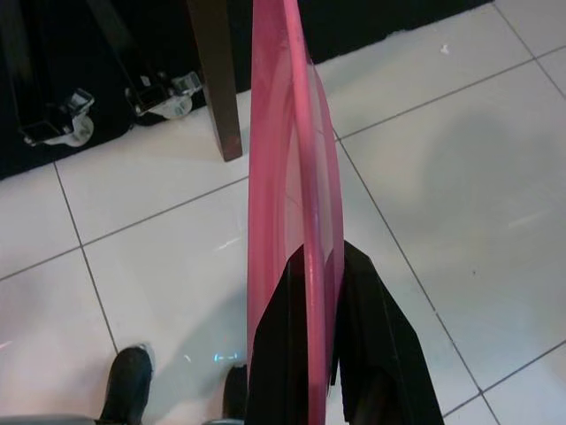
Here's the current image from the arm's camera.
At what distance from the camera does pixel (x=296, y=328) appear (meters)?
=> 0.071 meters
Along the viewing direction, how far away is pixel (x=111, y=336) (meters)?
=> 0.663 meters
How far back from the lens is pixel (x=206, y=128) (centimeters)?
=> 79.8 centimeters
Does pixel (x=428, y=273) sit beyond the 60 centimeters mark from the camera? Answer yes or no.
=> Yes
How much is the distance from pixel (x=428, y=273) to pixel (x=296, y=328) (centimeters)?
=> 70.4 centimeters
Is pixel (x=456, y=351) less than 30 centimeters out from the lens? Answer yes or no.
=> No
